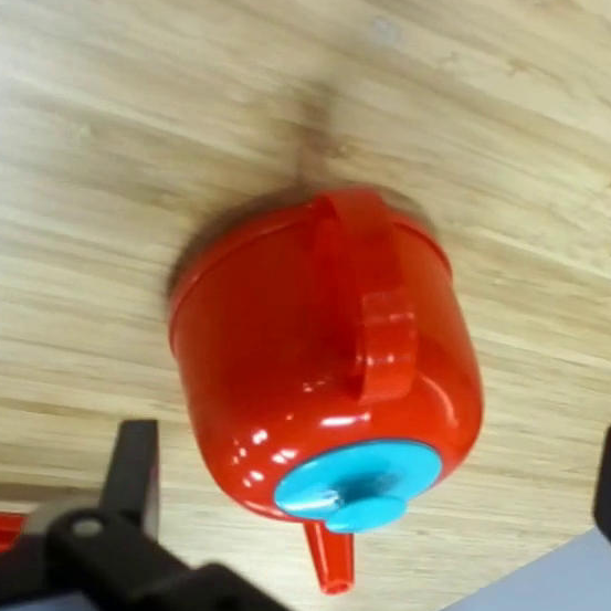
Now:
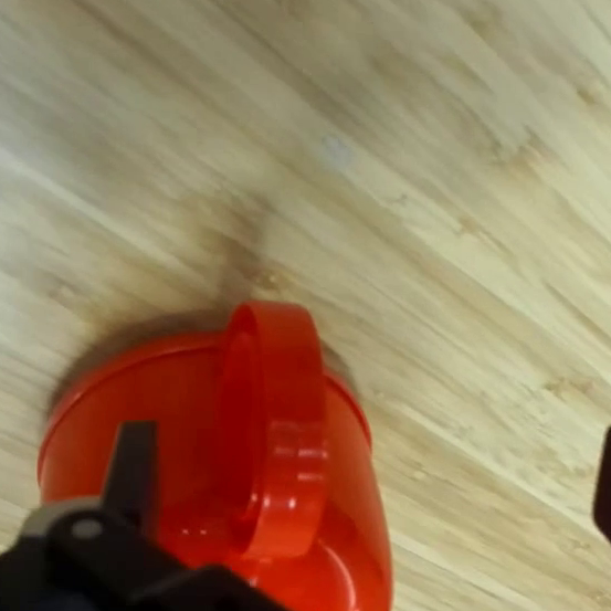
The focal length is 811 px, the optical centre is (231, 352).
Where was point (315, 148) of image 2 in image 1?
[365, 32]
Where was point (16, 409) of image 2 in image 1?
[140, 296]
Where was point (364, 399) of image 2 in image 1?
[440, 231]
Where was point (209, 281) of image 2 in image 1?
[287, 163]
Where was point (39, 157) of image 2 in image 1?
[123, 95]
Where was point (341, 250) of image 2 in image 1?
[402, 111]
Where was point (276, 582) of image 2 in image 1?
[385, 417]
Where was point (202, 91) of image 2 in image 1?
[255, 7]
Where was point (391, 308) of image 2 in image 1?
[455, 150]
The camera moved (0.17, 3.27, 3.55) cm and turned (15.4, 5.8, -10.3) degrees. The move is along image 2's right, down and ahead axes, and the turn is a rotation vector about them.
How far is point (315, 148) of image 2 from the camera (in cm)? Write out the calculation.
Match in image 1: (365, 32)
Lens distortion: small
With the camera's turn undone = (365, 32) rotated by (-15.4, -5.8, 10.3) degrees = (308, 286)
Shift in y = 286 − 148 = 138 px
Pixels from centre = 286 − 352 = -66 px
Depth = (focal length × move down − pixels from centre × move ahead) / shift = (811 × 3.27 − (-66) × 3.55) / 138 = (2651.97 − (-234.3)) / 138 = 2886.27 / 138 = 20.9 cm
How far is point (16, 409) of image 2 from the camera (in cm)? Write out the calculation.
Match in image 1: (140, 296)
Lens distortion: small
With the camera's turn undone = (140, 296) rotated by (-15.4, -5.8, 10.3) degrees = (45, 492)
Shift in y = 492 − 409 = 83 px
Pixels from centre = 492 − 352 = 140 px
Depth = (focal length × move down − pixels from centre × move ahead) / shift = (811 × 3.27 − 140 × 3.55) / 83 = (2651.97 − 497) / 83 = 2154.97 / 83 = 26.0 cm
